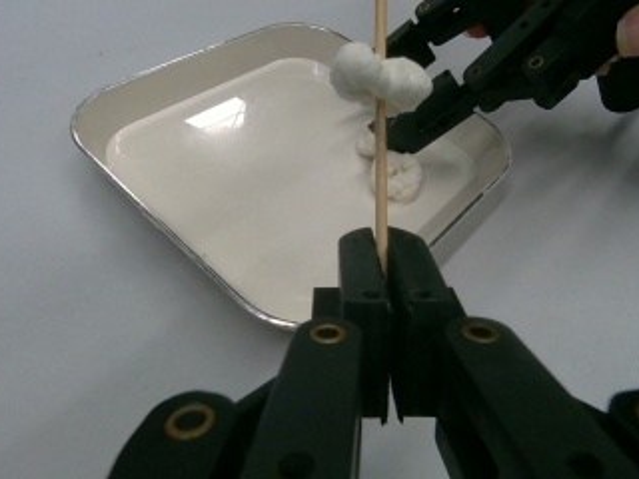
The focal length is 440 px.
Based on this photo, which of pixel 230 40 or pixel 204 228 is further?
pixel 230 40

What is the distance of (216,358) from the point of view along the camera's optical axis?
0.141 meters

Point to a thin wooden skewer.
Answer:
(382, 120)

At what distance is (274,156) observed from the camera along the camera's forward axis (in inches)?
7.89

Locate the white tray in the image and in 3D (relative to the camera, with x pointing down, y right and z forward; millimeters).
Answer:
(156, 90), at (-70, -77, 206)

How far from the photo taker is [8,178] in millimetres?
178

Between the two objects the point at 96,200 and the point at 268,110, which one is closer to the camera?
the point at 96,200

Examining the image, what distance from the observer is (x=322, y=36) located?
24.4cm

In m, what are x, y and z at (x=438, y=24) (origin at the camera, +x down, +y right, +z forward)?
(-0.100, 0.055, 0.200)

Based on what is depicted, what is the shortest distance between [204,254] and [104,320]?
40 mm

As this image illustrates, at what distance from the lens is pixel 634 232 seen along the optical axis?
0.198m

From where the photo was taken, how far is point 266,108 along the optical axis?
22.1 centimetres

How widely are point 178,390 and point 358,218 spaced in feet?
0.312

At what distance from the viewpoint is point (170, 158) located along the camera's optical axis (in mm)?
192

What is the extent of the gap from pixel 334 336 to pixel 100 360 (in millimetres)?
101

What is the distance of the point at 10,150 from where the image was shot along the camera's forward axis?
188 millimetres

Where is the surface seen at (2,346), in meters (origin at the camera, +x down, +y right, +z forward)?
(0.033, -0.099, 0.137)

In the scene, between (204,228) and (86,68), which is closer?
(204,228)

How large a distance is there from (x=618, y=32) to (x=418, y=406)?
148 mm
